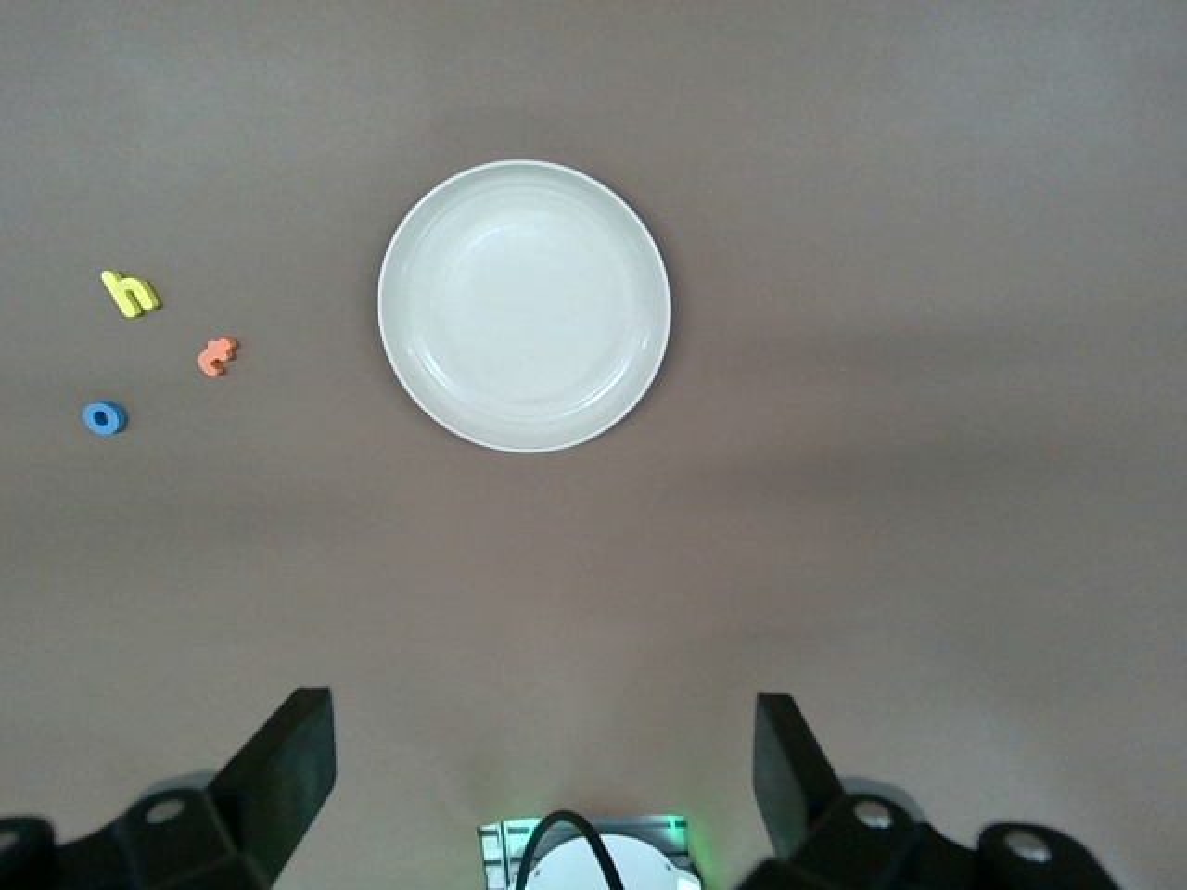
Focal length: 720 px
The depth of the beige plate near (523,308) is 51 cm.
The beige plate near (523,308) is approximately 20 cm in width.
